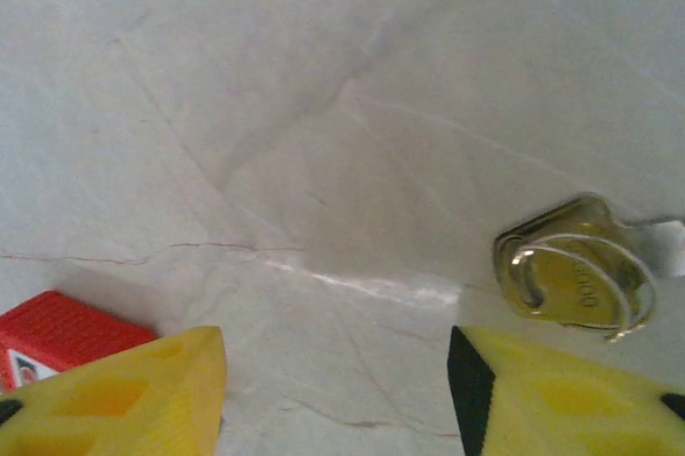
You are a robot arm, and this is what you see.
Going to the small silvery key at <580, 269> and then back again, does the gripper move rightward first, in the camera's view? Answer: yes
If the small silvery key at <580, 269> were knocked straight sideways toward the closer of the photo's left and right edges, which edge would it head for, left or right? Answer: right
